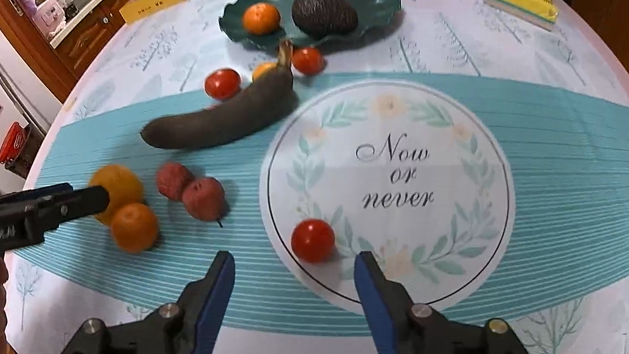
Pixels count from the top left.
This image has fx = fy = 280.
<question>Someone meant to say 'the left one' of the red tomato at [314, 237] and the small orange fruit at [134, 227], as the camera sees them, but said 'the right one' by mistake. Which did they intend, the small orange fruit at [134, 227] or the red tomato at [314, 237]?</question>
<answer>the small orange fruit</answer>
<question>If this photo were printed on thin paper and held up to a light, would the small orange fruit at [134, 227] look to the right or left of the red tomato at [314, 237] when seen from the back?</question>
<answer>right</answer>
